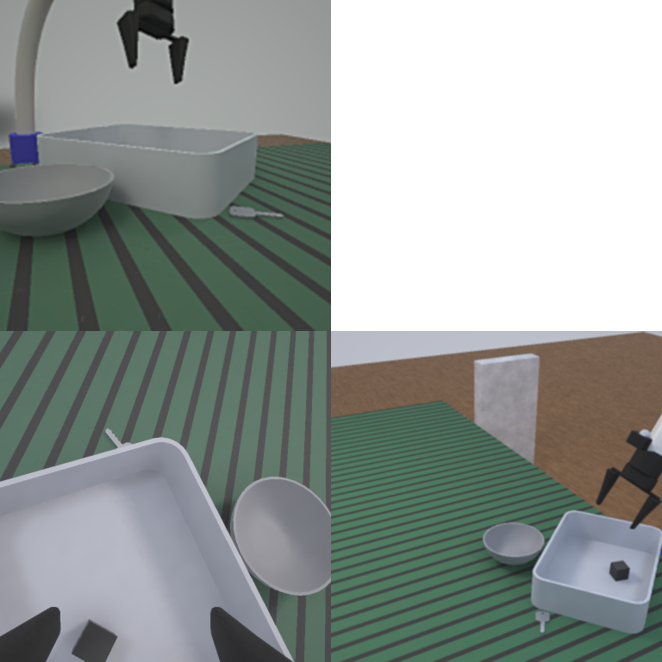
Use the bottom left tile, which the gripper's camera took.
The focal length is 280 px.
What's the planar correction from the current tool axis to the cube seen at column 94, row 643 (cm)?

4.3 cm to the left, then 7.0 cm down

Determine if the bowl seen at column 286, row 536 is positioned left of the end effector. Reply YES or NO.

NO

Report the distance the cube seen at column 94, row 643 lies ahead of the fingertips along the gripper's heading. Measure in cm.

9.9 cm

